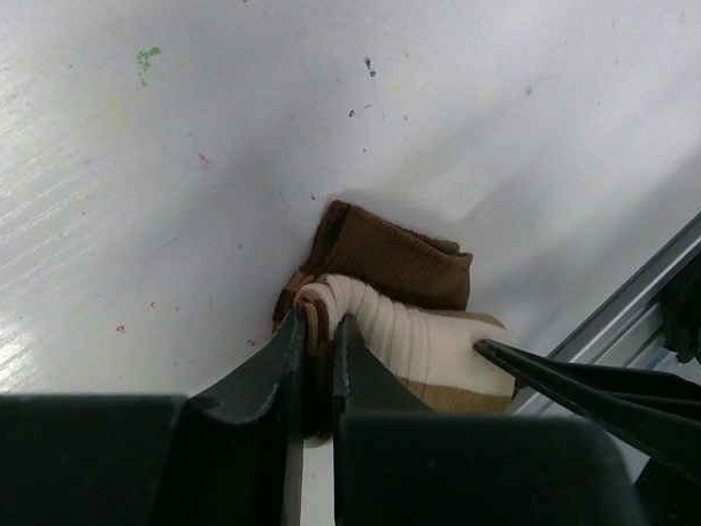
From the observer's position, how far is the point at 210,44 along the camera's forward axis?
0.413 ft

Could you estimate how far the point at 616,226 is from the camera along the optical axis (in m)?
0.239

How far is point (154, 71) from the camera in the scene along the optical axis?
0.122 meters

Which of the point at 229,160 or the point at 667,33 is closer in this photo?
the point at 229,160

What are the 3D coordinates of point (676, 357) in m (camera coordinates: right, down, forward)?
(0.222, 0.065, 0.306)

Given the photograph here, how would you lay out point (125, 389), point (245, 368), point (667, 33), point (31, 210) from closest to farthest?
point (245, 368) → point (31, 210) → point (125, 389) → point (667, 33)

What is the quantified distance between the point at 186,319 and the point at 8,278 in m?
0.050

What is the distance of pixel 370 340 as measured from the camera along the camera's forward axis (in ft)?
0.477

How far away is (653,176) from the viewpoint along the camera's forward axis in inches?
9.46

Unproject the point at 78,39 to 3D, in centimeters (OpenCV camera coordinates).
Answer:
(-6.9, -5.6, 11.2)

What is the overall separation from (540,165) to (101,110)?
17.1cm

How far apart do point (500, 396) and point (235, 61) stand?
0.141 m

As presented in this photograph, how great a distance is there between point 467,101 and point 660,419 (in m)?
0.122

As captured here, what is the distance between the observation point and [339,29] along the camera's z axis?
0.141 metres

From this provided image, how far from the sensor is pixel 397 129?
161 mm

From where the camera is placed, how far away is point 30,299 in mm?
124

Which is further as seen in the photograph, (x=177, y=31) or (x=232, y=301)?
(x=232, y=301)

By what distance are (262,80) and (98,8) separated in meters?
0.045

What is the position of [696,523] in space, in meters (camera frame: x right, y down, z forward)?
(0.108, 0.081, 0.140)

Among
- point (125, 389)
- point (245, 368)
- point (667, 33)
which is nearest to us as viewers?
point (245, 368)

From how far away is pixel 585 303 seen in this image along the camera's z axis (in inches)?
9.77

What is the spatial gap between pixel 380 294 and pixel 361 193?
0.122 ft
